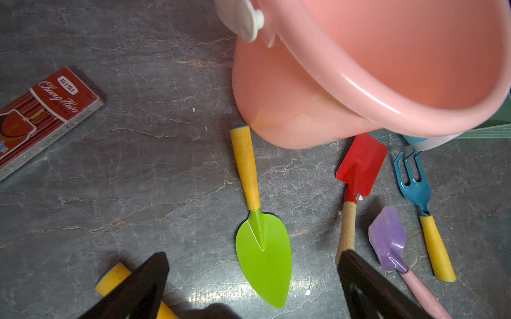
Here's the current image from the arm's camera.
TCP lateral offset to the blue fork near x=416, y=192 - 29.5cm to the right
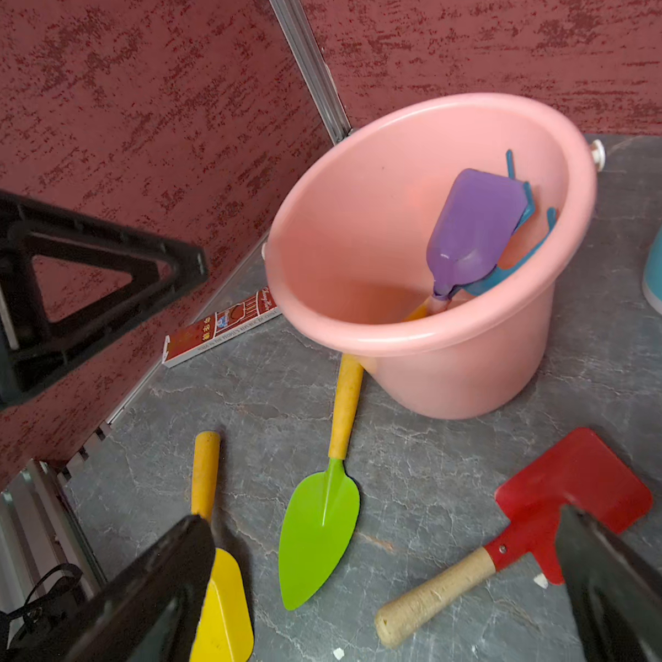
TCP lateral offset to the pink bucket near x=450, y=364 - 4.3cm to the right
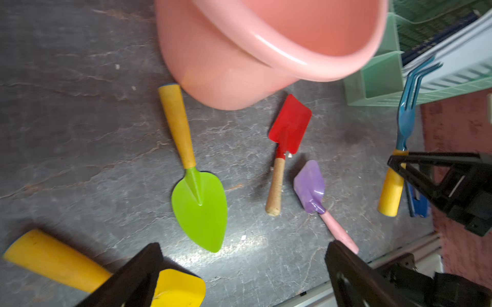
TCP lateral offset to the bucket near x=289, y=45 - 2.6cm to the right
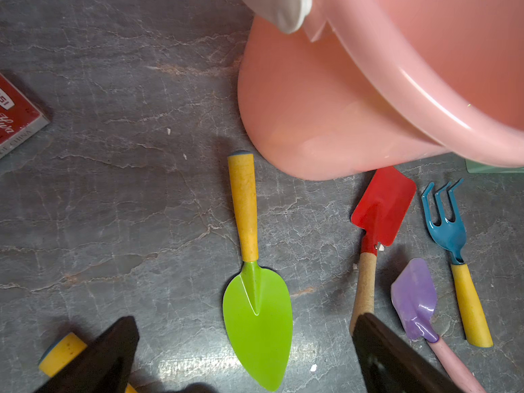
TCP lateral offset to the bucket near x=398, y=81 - 5.3cm to the right
